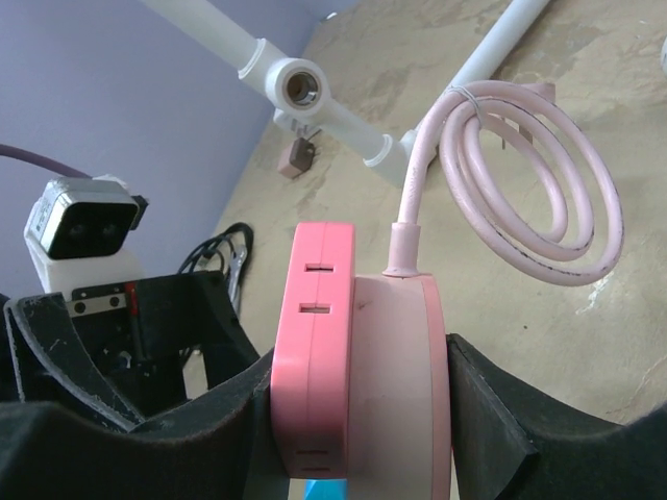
<question>Tell me whether the surface at column 49, row 140 is closer to the camera than the surface at column 138, row 392.</question>
<answer>no</answer>
<question>What is the depth value of the surface at column 211, row 69?</question>
<answer>~82.1 cm</answer>
<question>How far does the camera sit from the surface at column 181, row 198?</question>
<answer>~80.0 cm</answer>
<question>How far off is the surface at column 594, row 367 from whoever took this picture?</question>
<answer>~22.3 cm</answer>
<question>Check whether the distance from the camera to the surface at column 175, row 102 exceeds 150 cm.</question>
<answer>no</answer>
<question>Estimate the camera's range to the surface at column 165, row 92.</question>
<answer>~78.5 cm</answer>
